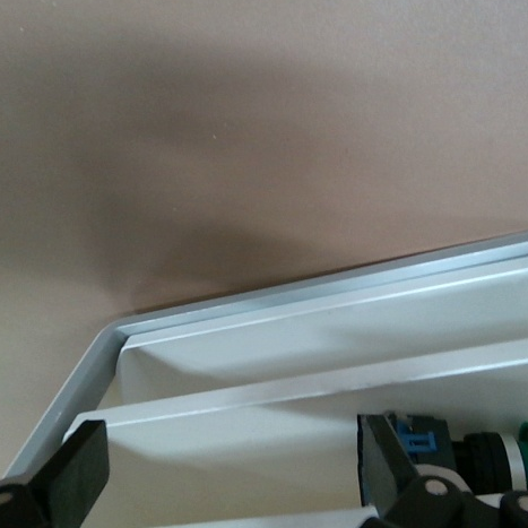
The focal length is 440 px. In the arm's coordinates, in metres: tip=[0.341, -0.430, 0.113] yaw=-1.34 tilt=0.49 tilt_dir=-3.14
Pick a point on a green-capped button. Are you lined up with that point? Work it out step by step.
Green-capped button: at (504, 460)
Where the gripper would land: (269, 262)
Error right in the picture ≈ 0.102 m
Error up in the picture ≈ -0.014 m
Picture right, in the arm's axes = (cos(yaw), sin(yaw)) = (cos(-1.34), sin(-1.34)) = (0.229, -0.973)
Picture up, in the arm's axes = (-sin(yaw), cos(yaw)) = (0.973, 0.229)
Move = error right × picture right + error up × picture up = 0.102 × (0.229, -0.973) + (-0.014) × (0.973, 0.229) = (0.010, -0.102) m
Goal = tip + move = (0.341, -0.430) + (0.010, -0.102) = (0.351, -0.532) m
Length of the move = √(0.010² + (-0.102)²) = 0.102 m
Lined up (within 0.02 m)? 0.102 ≥ 0.02, so no
